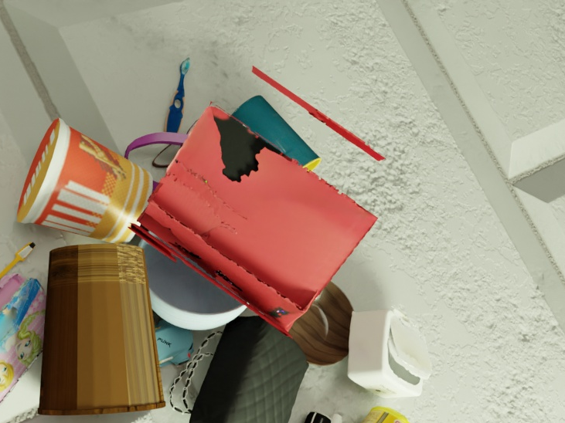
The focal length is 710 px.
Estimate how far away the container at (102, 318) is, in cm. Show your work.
Edge pixels: (100, 243), (100, 413)
Real size ≈ 17.9 cm
Apparent size = 413 − 243 = 170 px
Depth = focal length × real size / apparent size = 710 × 17.9 / 170 = 74.8 cm
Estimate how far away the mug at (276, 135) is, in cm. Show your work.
Edge pixels: (243, 103), (320, 161)
Real size ≈ 13.2 cm
Apparent size = √((320 − 243)² + (161 − 103)²) = 96 px
Depth = focal length × real size / apparent size = 710 × 13.2 / 96 = 97.6 cm
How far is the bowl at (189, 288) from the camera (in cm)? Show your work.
Edge pixels: (136, 244), (240, 315)
Real size ≈ 14.9 cm
Apparent size = √((240 − 136)² + (315 − 244)²) = 126 px
Depth = focal length × real size / apparent size = 710 × 14.9 / 126 = 84.0 cm
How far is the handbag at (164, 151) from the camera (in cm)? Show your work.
Edge pixels: (193, 123), (162, 168)
Real size ≈ 7.2 cm
Apparent size = √((193 − 162)² + (168 − 123)²) = 55 px
Depth = focal length × real size / apparent size = 710 × 7.2 / 55 = 92.9 cm
